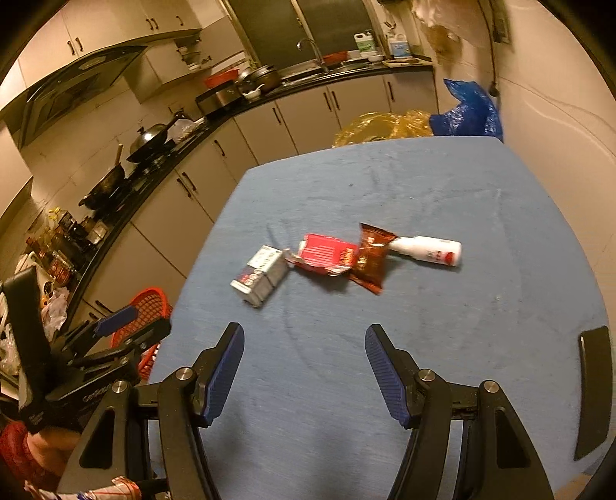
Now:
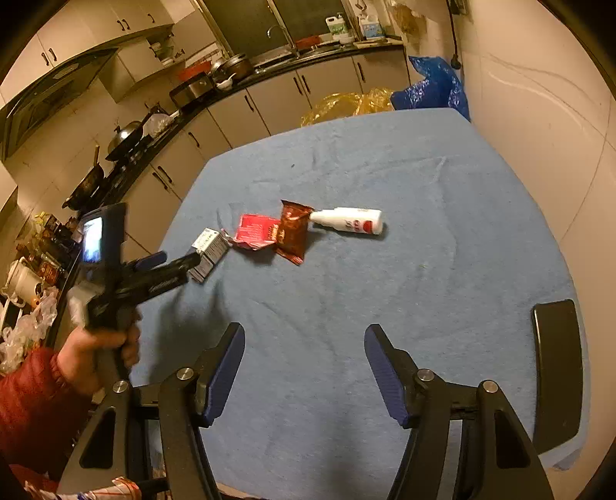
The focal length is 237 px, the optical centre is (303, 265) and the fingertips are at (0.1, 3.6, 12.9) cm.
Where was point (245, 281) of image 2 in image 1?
[317, 310]
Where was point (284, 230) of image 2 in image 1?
[366, 256]
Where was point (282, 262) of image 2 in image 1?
[357, 290]
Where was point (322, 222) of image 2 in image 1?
[401, 250]
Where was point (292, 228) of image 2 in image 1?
[375, 255]
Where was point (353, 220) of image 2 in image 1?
[435, 251]
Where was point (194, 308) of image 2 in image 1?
[250, 335]
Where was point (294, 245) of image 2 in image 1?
[376, 273]
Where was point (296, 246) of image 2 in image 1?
[377, 274]
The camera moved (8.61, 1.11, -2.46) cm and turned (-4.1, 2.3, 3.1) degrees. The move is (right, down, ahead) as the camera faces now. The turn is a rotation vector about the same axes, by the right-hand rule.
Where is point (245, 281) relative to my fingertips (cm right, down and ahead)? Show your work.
Same point in image 1: (317, 310)
Lens distortion: small
Without the rotation = (317, 310) rotated by (4.1, -2.3, -3.1) degrees = (309, 292)
Shift in x = 309 − 245 = 64 px
Pixels from centre = 309 − 303 = 6 px
Depth = (focal length × move right − pixels from centre × move ahead) / shift = (237 × 8.61 − 6 × (-2.46)) / 64 = (2040.57 − (-14.76)) / 64 = 2055.33 / 64 = 32.1 cm
Right of the camera ≈ -8.0 cm
Down from the camera ≈ 2.3 cm
Offset = (right, down, depth) − fingertips = (-8.0, 2.3, 32.1) − (0.1, 3.6, 12.9) = (-8.1, -1.3, 19.2) cm
Would closing now pinch that exact spot? no
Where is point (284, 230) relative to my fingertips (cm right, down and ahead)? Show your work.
Same point in image 1: (366, 256)
Lens distortion: small
Without the rotation = (366, 256) rotated by (4.1, -2.3, -3.1) degrees = (355, 236)
Shift in x = 355 − 284 = 71 px
Pixels from centre = 355 − 303 = 52 px
Depth = (focal length × move right − pixels from centre × move ahead) / shift = (237 × 8.61 − 52 × (-2.46)) / 71 = (2040.57 − (-127.92)) / 71 = 2168.49 / 71 = 30.5 cm
Right of the camera = (x − centre x) × depth / focal length = (284 − 303) × 30.5 / 237 = -2.4 cm
Down from the camera = (y − centre y) × depth / focal length = (230 − 265) × 30.5 / 237 = -4.5 cm
Offset = (right, down, depth) − fingertips = (-2.4, -4.5, 30.5) − (0.1, 3.6, 12.9) = (-2.5, -8.1, 17.6) cm
Would closing now pinch that exact spot? no
